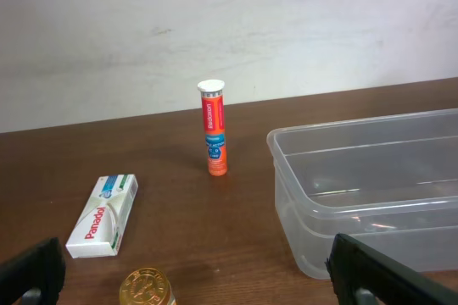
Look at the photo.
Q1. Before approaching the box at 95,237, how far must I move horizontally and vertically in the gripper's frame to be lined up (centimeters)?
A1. Go 11.1 cm left and 13.9 cm down.

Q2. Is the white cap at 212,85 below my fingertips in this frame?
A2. No.

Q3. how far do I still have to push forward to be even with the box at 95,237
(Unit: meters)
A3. 0.154 m ahead.

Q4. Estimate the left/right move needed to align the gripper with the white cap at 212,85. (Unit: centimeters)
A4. For the white cap at 212,85: 1.6 cm right.

